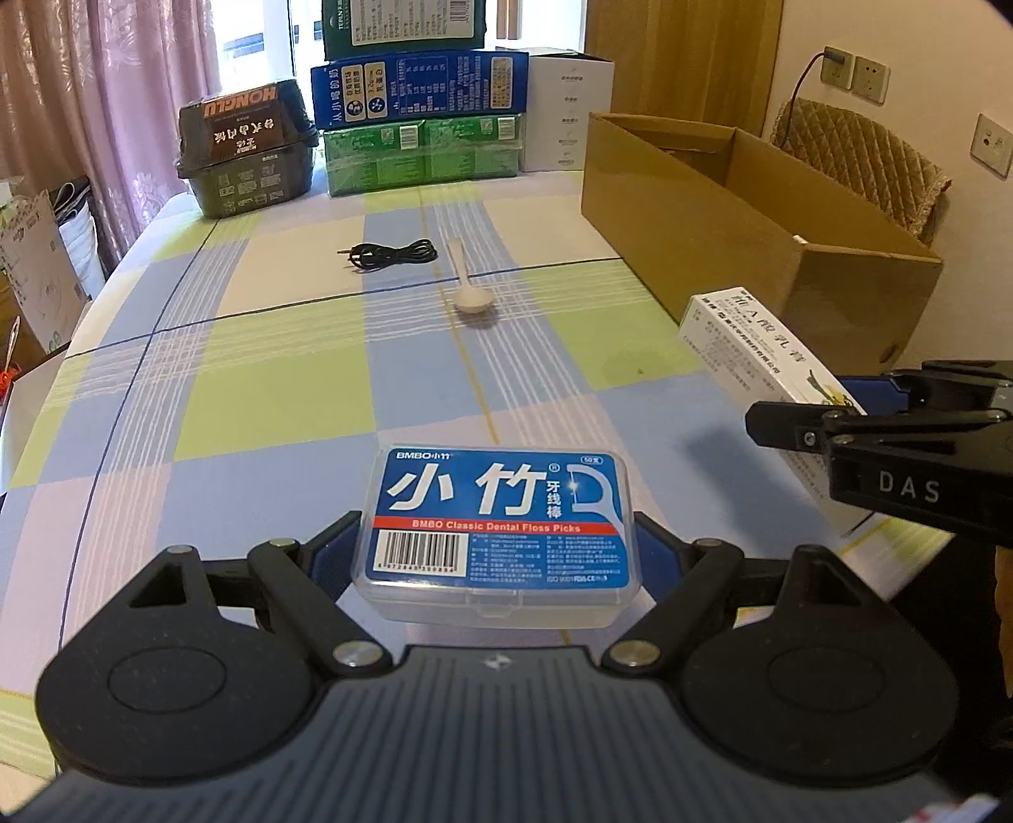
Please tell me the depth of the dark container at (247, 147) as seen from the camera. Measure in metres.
It's about 0.477 m away.

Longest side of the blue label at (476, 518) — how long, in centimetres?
Maybe 7.3 cm.

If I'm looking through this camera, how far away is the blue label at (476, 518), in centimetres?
The blue label at (476, 518) sits about 13.3 cm away.

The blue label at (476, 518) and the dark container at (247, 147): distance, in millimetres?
About 589 mm, straight-line.

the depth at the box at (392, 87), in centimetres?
Maybe 48.7 cm.

